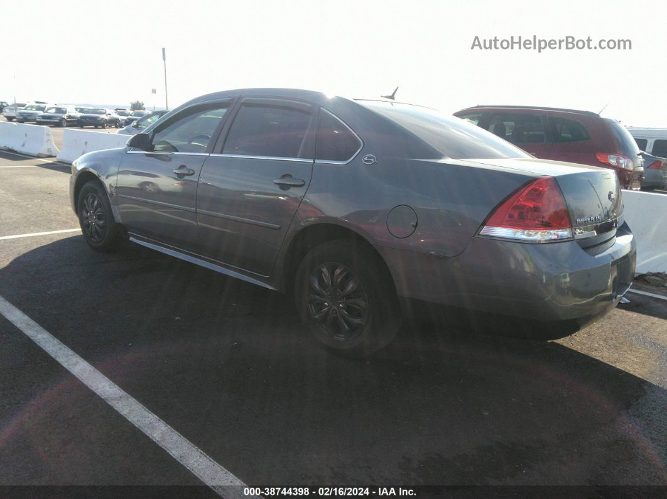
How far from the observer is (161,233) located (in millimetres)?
4609

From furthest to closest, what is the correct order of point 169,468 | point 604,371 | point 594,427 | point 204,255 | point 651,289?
point 651,289
point 204,255
point 604,371
point 594,427
point 169,468

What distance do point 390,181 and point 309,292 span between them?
0.94 metres

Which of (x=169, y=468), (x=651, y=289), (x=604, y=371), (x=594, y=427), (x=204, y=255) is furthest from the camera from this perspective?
(x=651, y=289)

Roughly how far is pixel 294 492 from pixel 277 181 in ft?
6.44

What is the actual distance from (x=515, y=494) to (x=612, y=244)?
1.63m

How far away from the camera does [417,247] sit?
2.97 meters

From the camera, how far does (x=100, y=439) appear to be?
2.58m

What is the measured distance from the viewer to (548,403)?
3.11m

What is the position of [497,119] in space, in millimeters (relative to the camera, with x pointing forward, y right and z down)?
(8531, 2514, -1998)

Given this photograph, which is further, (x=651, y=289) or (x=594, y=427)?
(x=651, y=289)

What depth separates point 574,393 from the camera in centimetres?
323

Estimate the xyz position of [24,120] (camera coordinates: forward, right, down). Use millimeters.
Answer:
(41094, -22847, -9576)

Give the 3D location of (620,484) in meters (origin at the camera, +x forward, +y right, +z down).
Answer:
(2.43, 1.26, 1.03)

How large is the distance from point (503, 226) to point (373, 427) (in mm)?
1195

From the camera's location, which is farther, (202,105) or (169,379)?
(202,105)

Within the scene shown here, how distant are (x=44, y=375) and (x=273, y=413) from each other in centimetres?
136

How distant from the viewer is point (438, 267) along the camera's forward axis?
2930mm

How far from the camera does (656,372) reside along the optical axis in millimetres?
3523

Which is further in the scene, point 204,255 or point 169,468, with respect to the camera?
point 204,255

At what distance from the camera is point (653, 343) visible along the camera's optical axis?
13.1 ft

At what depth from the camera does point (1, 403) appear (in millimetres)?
2814

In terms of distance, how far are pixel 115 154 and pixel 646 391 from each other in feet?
15.2
